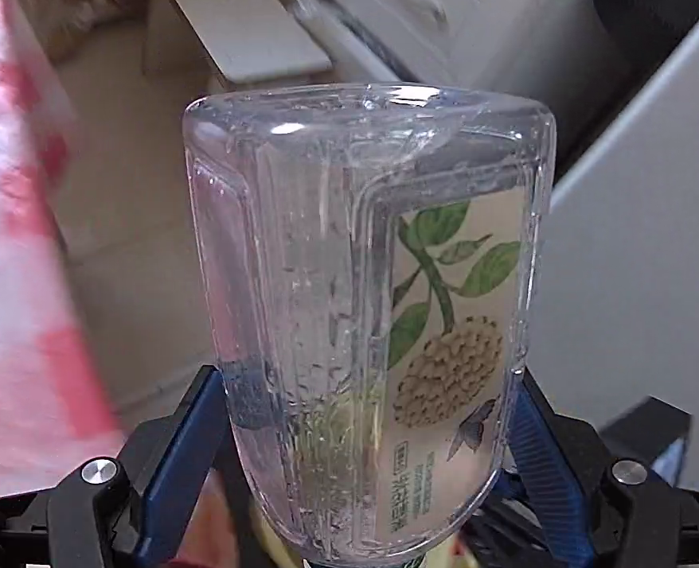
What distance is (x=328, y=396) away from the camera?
86 millimetres

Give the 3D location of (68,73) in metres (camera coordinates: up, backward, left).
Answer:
(0.414, -0.808, 0.575)

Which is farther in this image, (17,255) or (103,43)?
(103,43)

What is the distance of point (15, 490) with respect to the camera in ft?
0.556

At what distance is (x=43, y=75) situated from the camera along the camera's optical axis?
1.341 feet

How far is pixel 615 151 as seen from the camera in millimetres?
305

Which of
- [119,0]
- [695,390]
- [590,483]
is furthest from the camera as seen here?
[119,0]

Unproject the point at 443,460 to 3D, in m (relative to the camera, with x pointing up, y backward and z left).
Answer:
(-0.035, -0.092, -0.018)

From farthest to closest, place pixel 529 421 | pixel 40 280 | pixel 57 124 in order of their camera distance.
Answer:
pixel 57 124, pixel 40 280, pixel 529 421

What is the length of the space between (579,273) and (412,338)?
34.2cm

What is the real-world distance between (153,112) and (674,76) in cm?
84.6

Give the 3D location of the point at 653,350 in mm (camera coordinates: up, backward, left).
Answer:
(-59, -345, -248)

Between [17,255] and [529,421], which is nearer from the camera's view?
[529,421]

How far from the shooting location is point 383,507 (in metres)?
0.090

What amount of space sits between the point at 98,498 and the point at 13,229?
0.738 feet

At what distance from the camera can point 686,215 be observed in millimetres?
281

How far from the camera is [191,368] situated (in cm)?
64.7

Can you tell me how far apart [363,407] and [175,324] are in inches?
25.09

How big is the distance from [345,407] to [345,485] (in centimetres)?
1.7

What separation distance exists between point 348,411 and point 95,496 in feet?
0.155

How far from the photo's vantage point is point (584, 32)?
49.1 cm

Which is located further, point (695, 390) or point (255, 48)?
point (255, 48)

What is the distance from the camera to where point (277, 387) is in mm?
92
